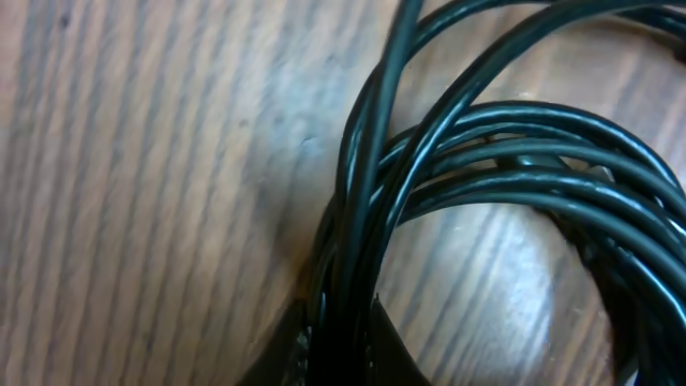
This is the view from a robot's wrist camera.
> Could you work out the distance between pixel (x=407, y=288) and pixel (x=25, y=150) in mm? Just the number.
120
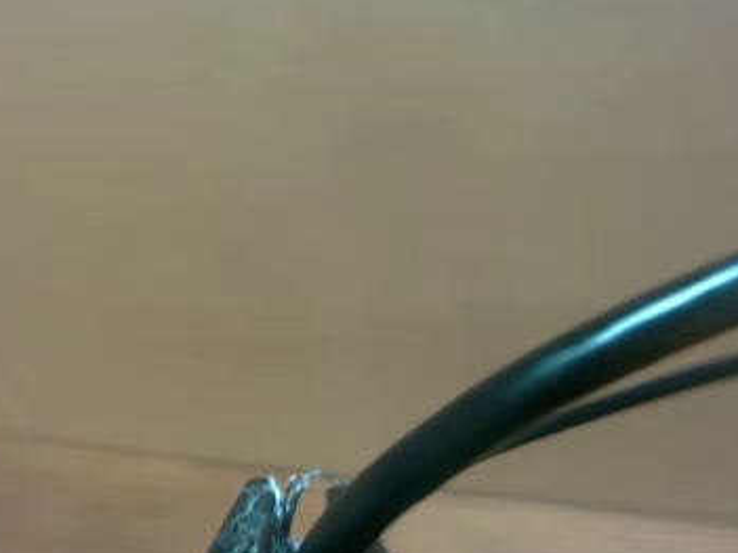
> Could you work out the distance between pixel (x=200, y=293) and pixel (x=371, y=116) in mm? Just the number.
259
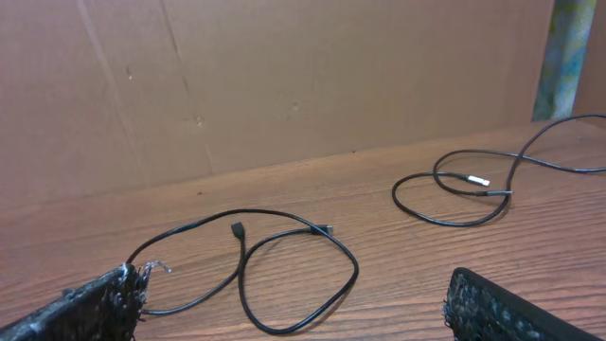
> Could you work out the distance between pixel (x=405, y=190) and the brown cardboard wall near (x=284, y=77) in mm? Just the number.
298
